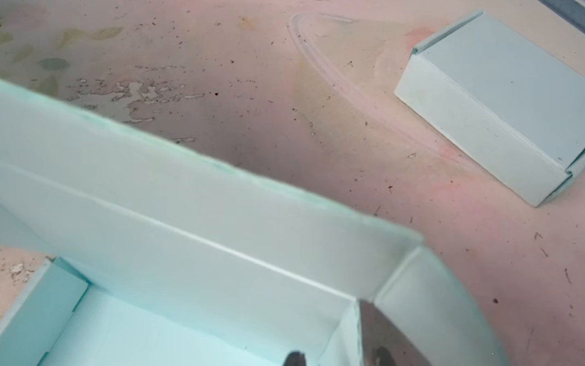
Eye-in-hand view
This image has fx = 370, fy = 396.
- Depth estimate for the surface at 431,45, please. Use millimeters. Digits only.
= 306
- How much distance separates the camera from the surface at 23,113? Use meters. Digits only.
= 0.079
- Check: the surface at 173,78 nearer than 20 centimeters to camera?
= No
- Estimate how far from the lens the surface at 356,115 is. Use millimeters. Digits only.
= 322
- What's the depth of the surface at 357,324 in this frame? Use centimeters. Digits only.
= 9.3
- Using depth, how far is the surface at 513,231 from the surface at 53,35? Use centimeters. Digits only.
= 44.2
